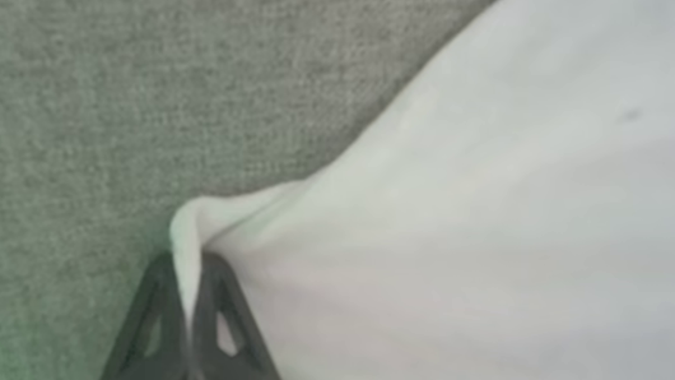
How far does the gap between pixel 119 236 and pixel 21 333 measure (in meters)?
0.02

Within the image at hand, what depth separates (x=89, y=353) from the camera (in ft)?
0.27

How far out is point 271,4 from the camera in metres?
0.08

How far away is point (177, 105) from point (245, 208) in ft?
0.06

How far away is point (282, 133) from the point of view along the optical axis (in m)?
0.09

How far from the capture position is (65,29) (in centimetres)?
7.3

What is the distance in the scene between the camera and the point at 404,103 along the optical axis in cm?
9.2

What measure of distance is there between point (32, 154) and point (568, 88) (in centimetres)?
7.9

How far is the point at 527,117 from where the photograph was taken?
101mm

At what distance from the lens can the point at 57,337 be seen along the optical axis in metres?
0.08

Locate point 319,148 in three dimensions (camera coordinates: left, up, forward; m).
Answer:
(0.003, 0.006, 0.088)

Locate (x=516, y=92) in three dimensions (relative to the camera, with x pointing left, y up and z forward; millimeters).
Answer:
(-26, 14, 99)

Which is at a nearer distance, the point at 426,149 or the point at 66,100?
the point at 66,100

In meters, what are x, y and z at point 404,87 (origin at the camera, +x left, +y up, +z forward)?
(-0.009, 0.014, 0.091)

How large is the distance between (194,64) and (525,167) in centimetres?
5.4

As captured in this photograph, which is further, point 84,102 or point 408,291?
point 408,291

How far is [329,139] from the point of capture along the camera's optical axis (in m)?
0.09

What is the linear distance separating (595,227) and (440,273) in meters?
0.03

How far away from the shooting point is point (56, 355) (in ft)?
0.27

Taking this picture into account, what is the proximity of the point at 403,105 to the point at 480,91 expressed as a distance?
13mm
